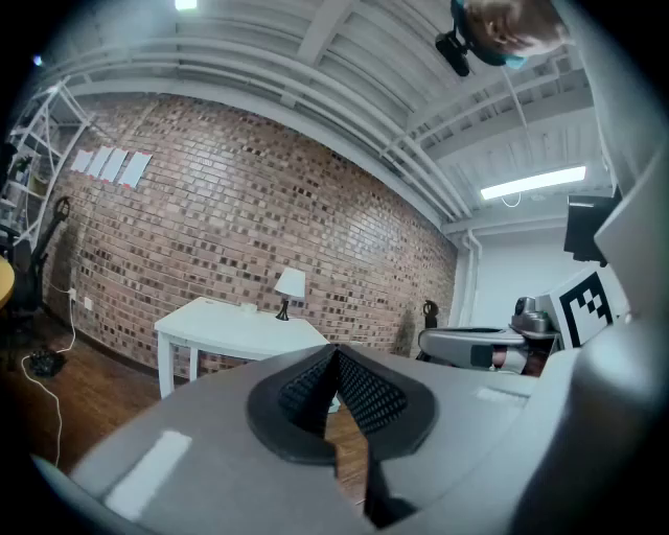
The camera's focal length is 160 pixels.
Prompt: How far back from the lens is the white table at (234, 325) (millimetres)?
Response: ~673 millimetres

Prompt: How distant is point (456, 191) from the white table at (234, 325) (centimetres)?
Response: ~258.6 centimetres

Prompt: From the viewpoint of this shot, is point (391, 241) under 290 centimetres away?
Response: Yes

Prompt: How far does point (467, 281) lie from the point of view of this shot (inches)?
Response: ~85.4 inches

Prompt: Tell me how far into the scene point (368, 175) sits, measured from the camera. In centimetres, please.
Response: ~158.8 centimetres

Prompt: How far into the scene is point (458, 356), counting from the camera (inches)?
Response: ~4.2 inches

